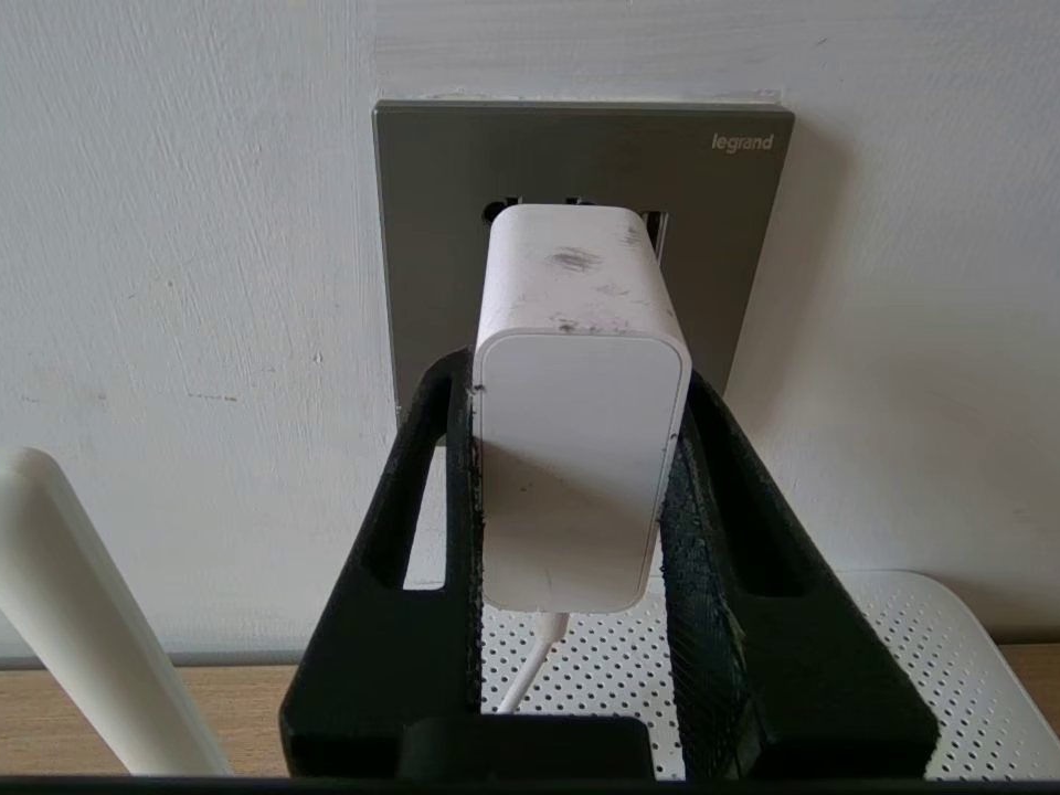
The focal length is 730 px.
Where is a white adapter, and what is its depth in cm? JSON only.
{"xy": [581, 371], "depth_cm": 9.1}
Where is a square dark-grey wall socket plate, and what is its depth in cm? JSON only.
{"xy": [674, 161], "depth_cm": 15.0}
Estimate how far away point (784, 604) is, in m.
0.075
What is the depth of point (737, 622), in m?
0.073
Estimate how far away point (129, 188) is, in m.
0.159
